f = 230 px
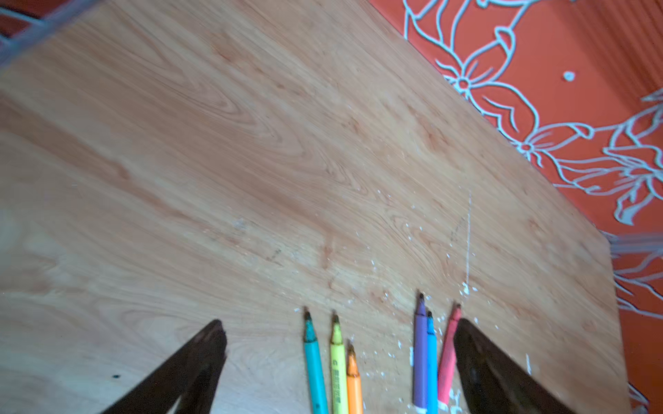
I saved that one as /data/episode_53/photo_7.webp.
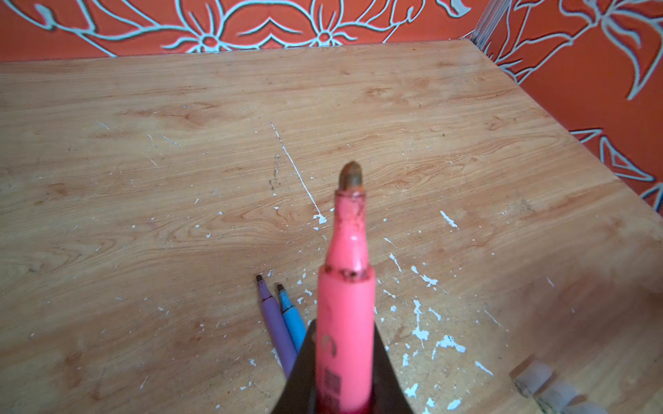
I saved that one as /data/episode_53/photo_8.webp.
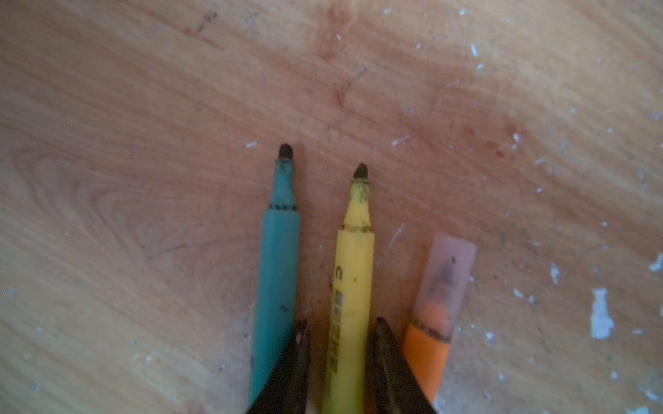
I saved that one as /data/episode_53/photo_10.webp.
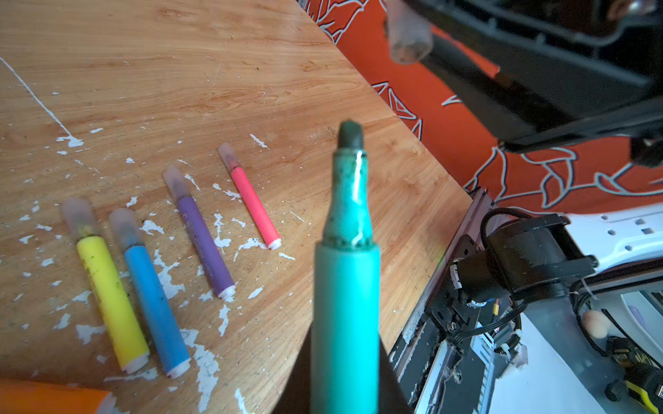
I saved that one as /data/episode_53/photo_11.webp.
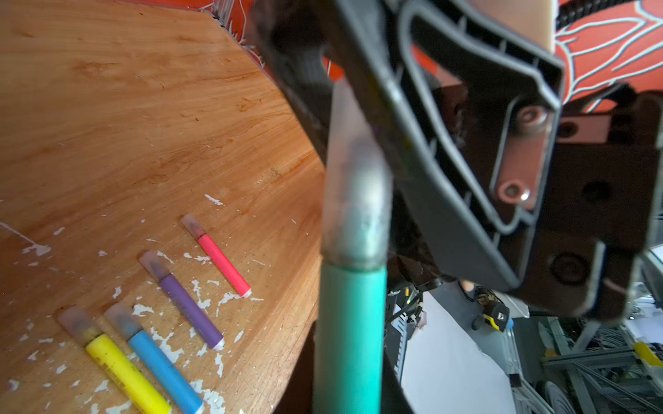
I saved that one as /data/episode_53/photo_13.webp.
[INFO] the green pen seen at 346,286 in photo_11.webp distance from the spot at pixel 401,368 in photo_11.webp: 10.8 in
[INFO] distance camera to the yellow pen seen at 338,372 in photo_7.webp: 9.5 in
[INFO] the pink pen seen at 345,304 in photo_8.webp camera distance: 2.2 in
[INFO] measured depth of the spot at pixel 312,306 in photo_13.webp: 14.7 in
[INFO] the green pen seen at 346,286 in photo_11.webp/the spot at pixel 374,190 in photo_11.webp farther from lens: the spot at pixel 374,190 in photo_11.webp
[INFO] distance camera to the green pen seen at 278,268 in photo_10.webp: 3.5 in
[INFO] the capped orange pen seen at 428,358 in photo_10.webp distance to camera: 3.5 in
